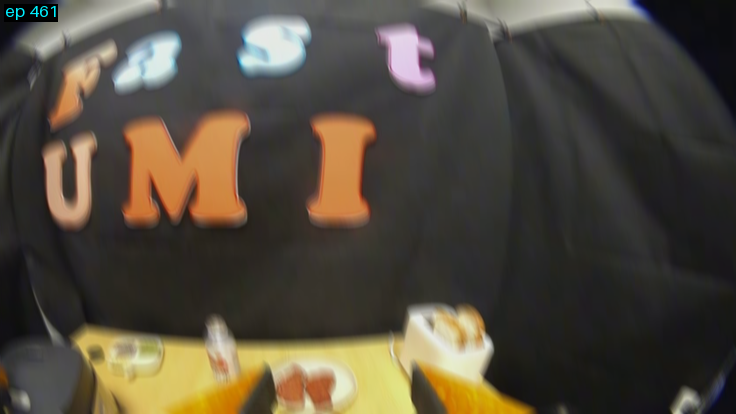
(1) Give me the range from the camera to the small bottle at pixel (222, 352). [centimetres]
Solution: The distance from the camera to the small bottle at pixel (222, 352) comes out to 39.8 cm.
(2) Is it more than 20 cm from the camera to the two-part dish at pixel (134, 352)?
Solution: yes
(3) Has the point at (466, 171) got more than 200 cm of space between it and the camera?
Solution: no
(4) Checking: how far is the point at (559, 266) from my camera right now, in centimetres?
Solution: The range from the camera to the point at (559, 266) is 64.1 cm.
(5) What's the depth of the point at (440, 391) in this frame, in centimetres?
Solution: The point at (440, 391) has a depth from the camera of 9.8 cm.
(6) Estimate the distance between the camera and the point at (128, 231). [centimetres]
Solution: Along the camera's viewing axis, the point at (128, 231) is 54.3 cm out.
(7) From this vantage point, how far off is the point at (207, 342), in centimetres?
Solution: The distance between the lens and the point at (207, 342) is 39.6 cm.
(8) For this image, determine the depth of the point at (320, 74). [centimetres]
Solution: In this image, the depth of the point at (320, 74) is roughly 67.5 cm.
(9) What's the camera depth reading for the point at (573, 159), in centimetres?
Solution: Along the camera's viewing axis, the point at (573, 159) is 62.6 cm out.
